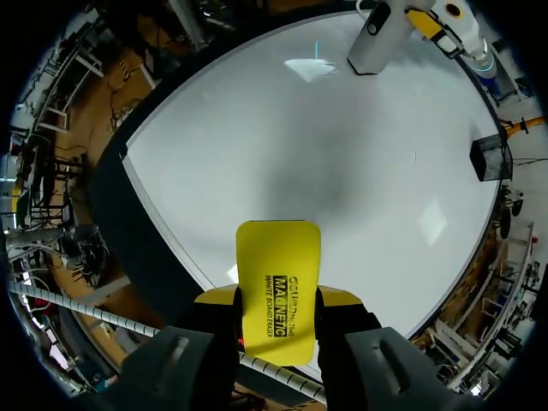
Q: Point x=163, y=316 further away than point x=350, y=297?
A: yes
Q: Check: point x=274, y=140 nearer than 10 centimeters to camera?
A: no
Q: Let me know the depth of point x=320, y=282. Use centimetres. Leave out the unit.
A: 20.5
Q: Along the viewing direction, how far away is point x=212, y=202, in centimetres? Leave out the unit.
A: 20.6
